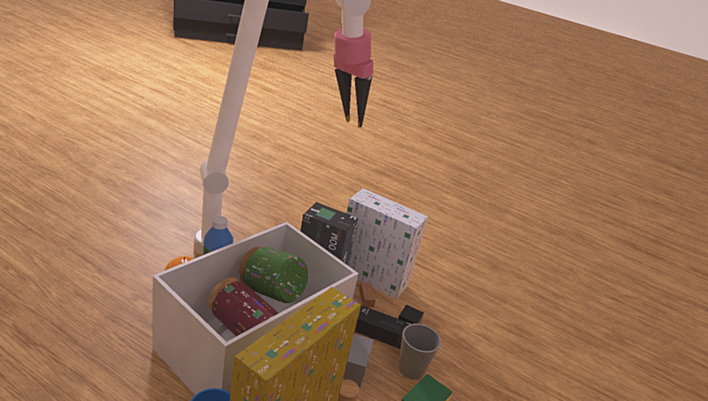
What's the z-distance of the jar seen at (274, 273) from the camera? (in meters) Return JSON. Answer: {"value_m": 1.02}
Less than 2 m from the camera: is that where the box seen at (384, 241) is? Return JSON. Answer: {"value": true}
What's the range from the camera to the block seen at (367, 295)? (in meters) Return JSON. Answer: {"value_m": 1.24}
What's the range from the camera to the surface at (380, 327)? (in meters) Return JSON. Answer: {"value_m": 1.14}
